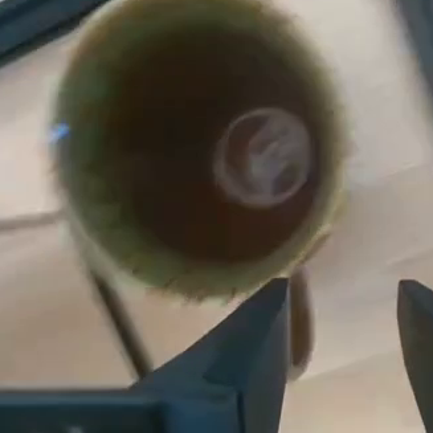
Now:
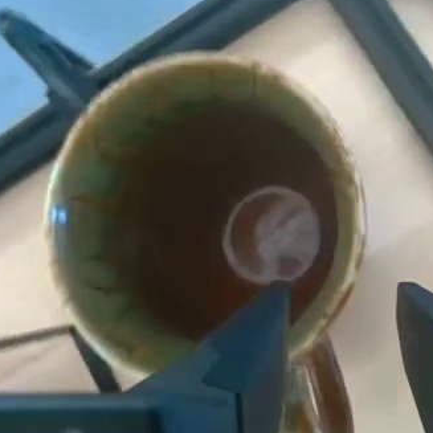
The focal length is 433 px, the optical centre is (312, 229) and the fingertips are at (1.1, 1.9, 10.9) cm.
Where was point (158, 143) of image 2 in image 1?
[155, 59]
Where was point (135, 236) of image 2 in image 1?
[130, 149]
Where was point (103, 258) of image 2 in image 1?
[99, 169]
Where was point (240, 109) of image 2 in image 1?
[240, 38]
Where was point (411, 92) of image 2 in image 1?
[422, 27]
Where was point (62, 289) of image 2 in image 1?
[61, 194]
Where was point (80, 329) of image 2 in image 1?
[76, 224]
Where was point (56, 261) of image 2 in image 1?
[55, 169]
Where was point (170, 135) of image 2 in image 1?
[167, 52]
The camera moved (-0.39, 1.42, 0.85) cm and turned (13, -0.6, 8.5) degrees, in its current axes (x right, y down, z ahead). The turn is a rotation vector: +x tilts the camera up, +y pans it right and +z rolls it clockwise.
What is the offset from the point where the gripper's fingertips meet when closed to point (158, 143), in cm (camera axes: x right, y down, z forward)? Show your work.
In image 1: (155, 59)
Lens distortion: small
With the camera's turn undone = (155, 59) rotated by (-13, 0.6, -8.5) degrees = (153, 188)
Disparity in y = 188 - 143 = 45 px
Pixels from centre = 188 - 229 = -41 px
Depth = (focal length * move down - pixels from centre * move ahead) / disparity = (433 * 1.42 - (-41) * 0.85) / 45 = (614.86 - (-34.85)) / 45 = 649.71 / 45 = 14.4 cm
Right of the camera = (x - centre x) * depth / focal length = (158 - 312) * 14.4 / 433 = -5.1 cm
Down from the camera = (y - centre y) * depth / focal length = (143 - 229) * 14.4 / 433 = -2.9 cm
Offset = (right, down, depth) - fingertips = (-5.1, -2.9, 14.4) - (1.1, 1.9, 10.9) = (-6.2, -4.8, 3.5) cm
Between the fingers? no
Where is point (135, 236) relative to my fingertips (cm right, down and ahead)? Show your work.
In image 1: (130, 149)
Lens distortion: small
With the camera's turn undone = (130, 149) rotated by (-13, 0.6, -8.5) degrees = (134, 275)
Disparity in y = 275 - 236 = 39 px
Pixels from centre = 275 - 229 = 46 px
Depth = (focal length * move down - pixels from centre * move ahead) / disparity = (433 * 1.42 - 46 * 0.85) / 39 = (614.86 - 39.1) / 39 = 575.76 / 39 = 14.8 cm
Right of the camera = (x - centre x) * depth / focal length = (135 - 312) * 14.8 / 433 = -6.0 cm
Down from the camera = (y - centre y) * depth / focal length = (236 - 229) * 14.8 / 433 = 0.2 cm
Offset = (right, down, depth) - fingertips = (-6.0, 0.2, 14.8) - (1.1, 1.9, 10.9) = (-7.1, -1.7, 3.9) cm
Between the fingers? no
